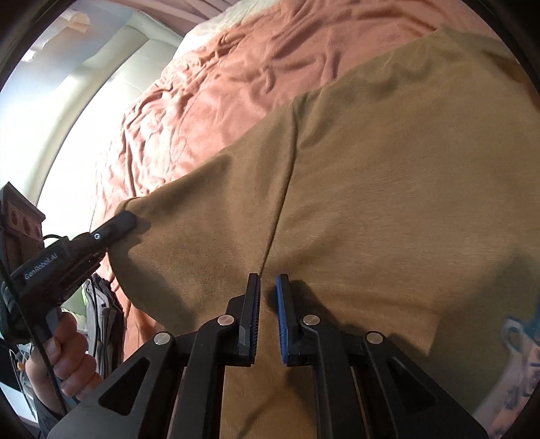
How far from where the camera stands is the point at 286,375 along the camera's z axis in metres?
0.101

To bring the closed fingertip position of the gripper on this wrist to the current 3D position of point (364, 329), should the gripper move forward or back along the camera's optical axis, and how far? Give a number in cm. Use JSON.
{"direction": "back", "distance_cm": 3.7}

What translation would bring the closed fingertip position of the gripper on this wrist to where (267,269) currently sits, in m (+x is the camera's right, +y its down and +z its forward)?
(-0.002, -0.008, 0.006)

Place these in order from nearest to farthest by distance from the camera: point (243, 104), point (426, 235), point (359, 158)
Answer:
point (426, 235) → point (359, 158) → point (243, 104)

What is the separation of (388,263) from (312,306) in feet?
0.162

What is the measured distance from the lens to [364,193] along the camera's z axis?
0.115 m

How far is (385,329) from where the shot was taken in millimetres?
86

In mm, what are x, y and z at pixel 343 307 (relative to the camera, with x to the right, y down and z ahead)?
(41, 45, 103)

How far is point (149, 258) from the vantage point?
0.150m

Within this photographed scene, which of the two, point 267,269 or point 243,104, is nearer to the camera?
point 267,269

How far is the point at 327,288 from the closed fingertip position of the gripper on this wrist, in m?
0.037

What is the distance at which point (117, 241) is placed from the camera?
14.7cm

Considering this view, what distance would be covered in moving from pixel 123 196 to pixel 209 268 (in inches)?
16.29

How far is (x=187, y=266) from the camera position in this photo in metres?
0.150

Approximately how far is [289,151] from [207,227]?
0.285ft

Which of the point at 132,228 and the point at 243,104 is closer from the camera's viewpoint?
the point at 132,228

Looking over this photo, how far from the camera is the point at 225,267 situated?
14.7 centimetres

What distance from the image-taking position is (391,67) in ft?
0.376

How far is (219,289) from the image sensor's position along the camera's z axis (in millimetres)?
143

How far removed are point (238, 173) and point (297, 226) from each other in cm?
7.2

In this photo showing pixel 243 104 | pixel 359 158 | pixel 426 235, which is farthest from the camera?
pixel 243 104

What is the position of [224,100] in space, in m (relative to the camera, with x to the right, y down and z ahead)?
(-0.066, -0.187, 0.269)

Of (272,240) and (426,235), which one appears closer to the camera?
(426,235)

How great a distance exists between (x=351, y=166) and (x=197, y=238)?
12.4 centimetres

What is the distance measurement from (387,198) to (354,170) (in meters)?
0.028

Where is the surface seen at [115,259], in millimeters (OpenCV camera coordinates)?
(-129, 28, 142)

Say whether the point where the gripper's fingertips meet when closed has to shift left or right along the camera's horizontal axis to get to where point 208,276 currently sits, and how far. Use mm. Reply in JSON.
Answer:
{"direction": "left", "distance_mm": 45}
